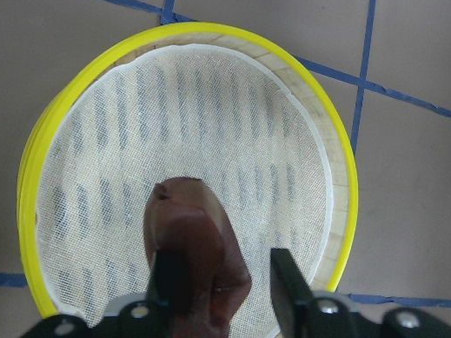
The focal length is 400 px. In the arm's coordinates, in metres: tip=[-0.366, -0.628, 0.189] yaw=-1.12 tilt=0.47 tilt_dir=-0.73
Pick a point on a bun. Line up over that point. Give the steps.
Bun: pixel (194, 238)
Where the gripper would land: (222, 275)
Offset right in the picture ~ -0.016 m
Offset up in the picture ~ 0.018 m
Picture right, in the arm's axes = (cos(yaw), sin(yaw)) = (cos(-1.12), sin(-1.12)) = (0.436, -0.900)
Picture up, in the arm's axes = (-sin(yaw), cos(yaw)) = (0.900, 0.436)
Move = offset right * picture right + offset up * picture up = -0.016 * (0.436, -0.900) + 0.018 * (0.900, 0.436) = (0.009, 0.022) m
Goal = tip + move = (-0.366, -0.628) + (0.009, 0.022) = (-0.357, -0.606) m
Length of the move = sqrt(0.009**2 + 0.022**2) = 0.024 m
Lined up before the move (within 0.02 m)? 0.024 >= 0.02, so no
